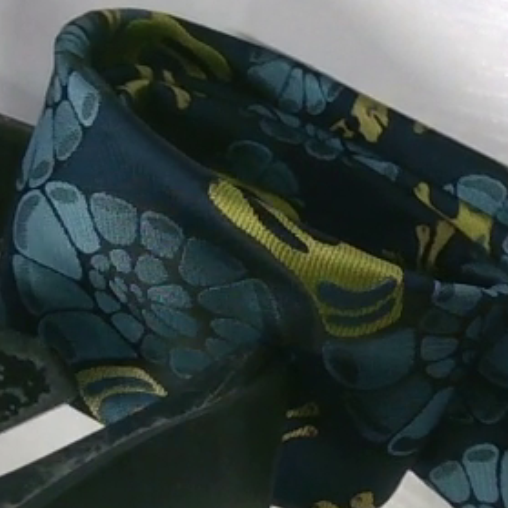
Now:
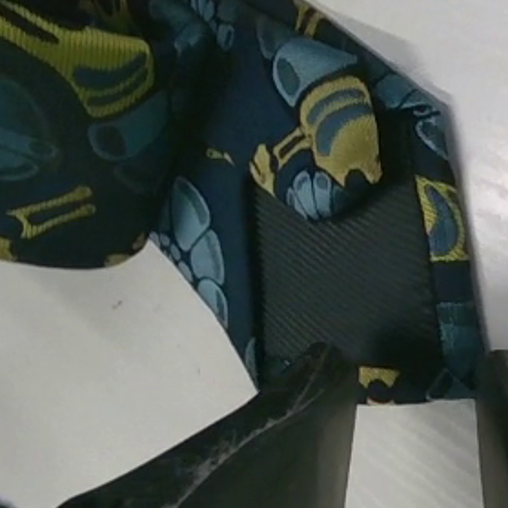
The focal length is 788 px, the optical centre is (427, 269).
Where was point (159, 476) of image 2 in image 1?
on the gripper
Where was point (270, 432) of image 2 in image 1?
on the gripper
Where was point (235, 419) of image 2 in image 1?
on the gripper
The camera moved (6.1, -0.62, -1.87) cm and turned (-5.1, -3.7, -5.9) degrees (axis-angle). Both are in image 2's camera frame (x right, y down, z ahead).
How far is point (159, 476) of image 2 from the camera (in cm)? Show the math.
In image 1: it moves with the camera, so can't triangulate
Depth: about 8.3 cm
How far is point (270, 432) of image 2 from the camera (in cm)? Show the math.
In image 1: it moves with the camera, so can't triangulate
Depth: about 9.7 cm
